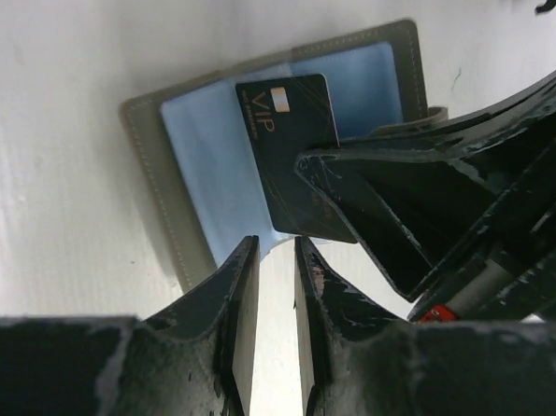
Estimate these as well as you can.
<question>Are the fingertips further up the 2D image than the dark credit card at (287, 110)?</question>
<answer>No.</answer>
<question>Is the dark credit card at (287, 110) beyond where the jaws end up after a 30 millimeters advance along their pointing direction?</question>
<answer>Yes</answer>
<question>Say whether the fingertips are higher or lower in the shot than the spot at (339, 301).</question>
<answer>In the shot, the fingertips appear higher than the spot at (339, 301).</answer>
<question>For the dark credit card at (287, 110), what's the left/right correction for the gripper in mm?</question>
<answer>Around 5 millimeters to the right.</answer>
